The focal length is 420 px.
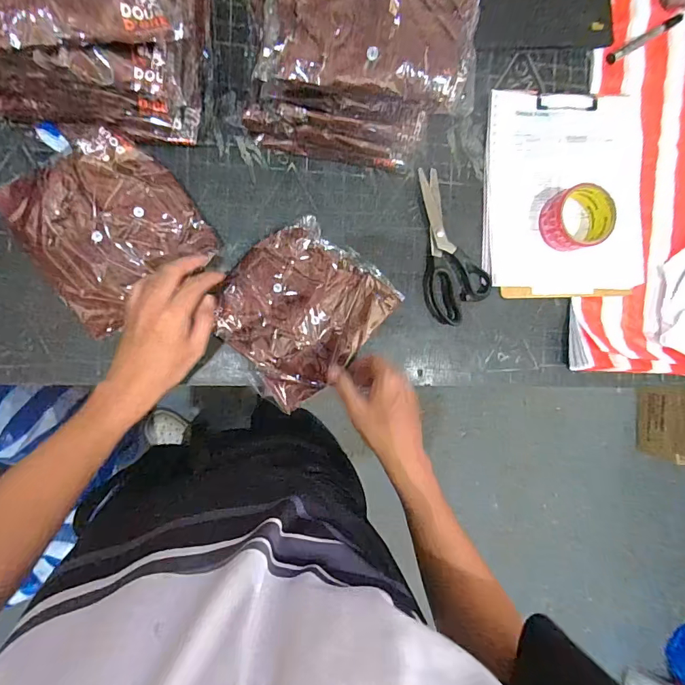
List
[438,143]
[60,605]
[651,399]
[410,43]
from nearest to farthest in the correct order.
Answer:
[60,605]
[410,43]
[438,143]
[651,399]

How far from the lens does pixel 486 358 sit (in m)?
0.634

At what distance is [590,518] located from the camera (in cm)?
169.1

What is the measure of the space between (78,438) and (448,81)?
503 mm

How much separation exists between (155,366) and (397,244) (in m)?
0.362

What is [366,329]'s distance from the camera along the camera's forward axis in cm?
59.6

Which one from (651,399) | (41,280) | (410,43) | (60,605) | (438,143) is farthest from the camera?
(651,399)

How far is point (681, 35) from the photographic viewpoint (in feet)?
2.139

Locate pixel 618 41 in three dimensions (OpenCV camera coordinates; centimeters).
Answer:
(41.2, -45.1, 63.5)

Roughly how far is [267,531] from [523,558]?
160.6cm

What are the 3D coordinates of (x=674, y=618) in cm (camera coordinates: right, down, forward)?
(130.5, 108.3, 167.0)

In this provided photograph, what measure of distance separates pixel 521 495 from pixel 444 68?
61.43 inches

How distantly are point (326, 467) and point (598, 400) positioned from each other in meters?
1.432

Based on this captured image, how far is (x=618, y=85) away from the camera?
63.6cm

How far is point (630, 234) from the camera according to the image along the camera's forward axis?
645 mm

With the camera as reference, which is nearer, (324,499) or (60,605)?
(60,605)

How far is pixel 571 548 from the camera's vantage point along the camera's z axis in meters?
1.600

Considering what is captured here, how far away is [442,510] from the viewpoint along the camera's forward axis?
417 mm

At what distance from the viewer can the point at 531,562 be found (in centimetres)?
157.1

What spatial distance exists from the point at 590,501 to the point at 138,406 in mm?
1803

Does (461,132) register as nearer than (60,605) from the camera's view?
No

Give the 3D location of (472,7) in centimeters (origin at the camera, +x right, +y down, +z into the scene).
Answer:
(13.6, -35.0, 44.4)

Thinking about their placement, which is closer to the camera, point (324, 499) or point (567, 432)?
point (324, 499)
